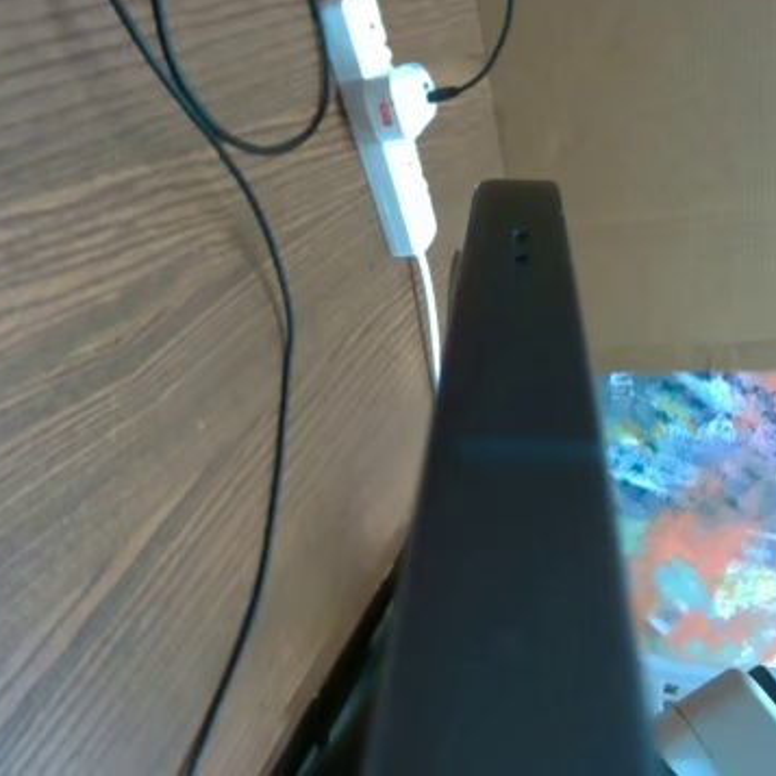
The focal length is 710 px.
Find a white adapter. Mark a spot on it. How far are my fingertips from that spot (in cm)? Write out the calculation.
Where the fingertips would meet: at (457, 636), depth ≈ 9.5 cm
White adapter: at (383, 90), depth ≈ 52.0 cm
Forward = object depth − fingertip depth = 52.0 − 9.5 = 42.5 cm
Right of the fingertips ≈ -5.9 cm
Down from the fingertips ≈ -25.2 cm
Total distance = √(forward² + right² + down²) = √(42.5² + (-5.9)² + (-25.2)²) = 49.8 cm
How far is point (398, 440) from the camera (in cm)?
62.1
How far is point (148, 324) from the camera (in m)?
0.366
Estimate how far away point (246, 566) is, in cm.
43.4
